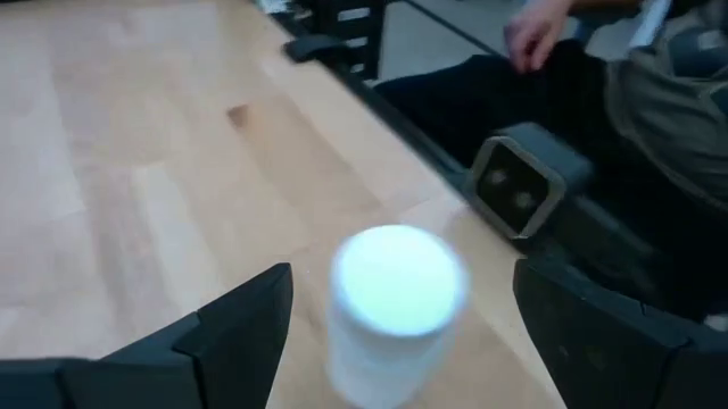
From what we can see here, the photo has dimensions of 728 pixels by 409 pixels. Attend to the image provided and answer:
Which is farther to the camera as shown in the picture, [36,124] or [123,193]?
[36,124]

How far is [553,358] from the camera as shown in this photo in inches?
3.46

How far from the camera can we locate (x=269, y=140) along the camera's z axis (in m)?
0.24

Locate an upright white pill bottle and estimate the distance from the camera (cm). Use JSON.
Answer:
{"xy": [391, 301], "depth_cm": 9.6}

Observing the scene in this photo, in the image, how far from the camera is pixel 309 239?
19.2 centimetres

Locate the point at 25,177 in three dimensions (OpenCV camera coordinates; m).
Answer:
(-0.190, -0.017, 0.203)

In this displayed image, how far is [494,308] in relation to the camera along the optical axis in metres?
0.17

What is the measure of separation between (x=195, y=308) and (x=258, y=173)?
0.09m

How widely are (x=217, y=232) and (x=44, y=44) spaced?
252mm

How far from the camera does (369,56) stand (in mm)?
576

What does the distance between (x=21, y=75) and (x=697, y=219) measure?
731 millimetres

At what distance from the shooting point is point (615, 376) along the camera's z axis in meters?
0.07

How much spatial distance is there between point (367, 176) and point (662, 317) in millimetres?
170

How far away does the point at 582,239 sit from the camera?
17.1 centimetres

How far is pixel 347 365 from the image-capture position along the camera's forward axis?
0.387 ft

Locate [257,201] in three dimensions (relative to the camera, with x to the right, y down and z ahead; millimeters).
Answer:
(-61, -4, 205)

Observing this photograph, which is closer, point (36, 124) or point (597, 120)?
point (36, 124)

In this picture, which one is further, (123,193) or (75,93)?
(75,93)
